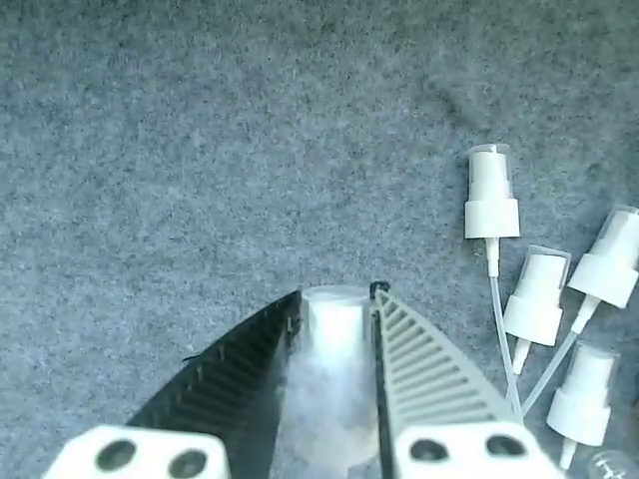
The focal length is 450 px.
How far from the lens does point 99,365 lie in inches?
9.71

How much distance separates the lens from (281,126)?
0.720ft

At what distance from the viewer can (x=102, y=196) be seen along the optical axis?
0.774ft

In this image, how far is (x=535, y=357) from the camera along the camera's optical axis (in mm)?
213

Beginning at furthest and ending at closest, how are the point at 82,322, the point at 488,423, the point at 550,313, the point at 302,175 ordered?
the point at 82,322
the point at 302,175
the point at 550,313
the point at 488,423

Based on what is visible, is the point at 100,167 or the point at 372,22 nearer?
the point at 372,22

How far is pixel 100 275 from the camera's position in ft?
0.790

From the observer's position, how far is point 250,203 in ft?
0.739

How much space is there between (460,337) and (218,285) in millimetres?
123

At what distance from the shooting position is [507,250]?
210 millimetres

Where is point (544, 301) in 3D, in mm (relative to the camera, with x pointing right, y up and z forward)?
(96, -27, 193)

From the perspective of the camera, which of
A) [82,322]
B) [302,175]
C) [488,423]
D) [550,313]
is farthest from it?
[82,322]

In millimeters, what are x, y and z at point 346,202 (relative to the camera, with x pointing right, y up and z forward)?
(14, 18, 219)

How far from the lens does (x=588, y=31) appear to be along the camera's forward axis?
0.197 m

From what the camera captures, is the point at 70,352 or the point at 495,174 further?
the point at 70,352

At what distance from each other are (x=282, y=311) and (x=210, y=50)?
5.91 inches

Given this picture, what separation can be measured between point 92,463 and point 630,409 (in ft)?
0.762

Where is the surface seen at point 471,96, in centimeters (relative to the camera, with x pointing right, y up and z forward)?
(6.9, 6.5, 20.6)

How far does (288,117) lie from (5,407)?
231mm

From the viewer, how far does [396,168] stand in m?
0.214

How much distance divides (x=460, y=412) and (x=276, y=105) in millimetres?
172

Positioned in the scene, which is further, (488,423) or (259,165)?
(259,165)

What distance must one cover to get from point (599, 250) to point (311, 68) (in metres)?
0.152
